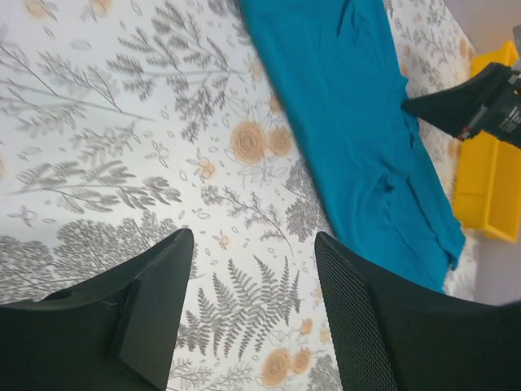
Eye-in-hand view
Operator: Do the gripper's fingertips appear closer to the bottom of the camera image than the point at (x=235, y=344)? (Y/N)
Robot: N
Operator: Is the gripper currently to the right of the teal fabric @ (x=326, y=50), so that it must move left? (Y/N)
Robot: N
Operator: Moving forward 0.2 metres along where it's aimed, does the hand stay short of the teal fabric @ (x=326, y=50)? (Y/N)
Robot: Y
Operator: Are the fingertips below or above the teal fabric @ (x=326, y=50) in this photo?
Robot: below
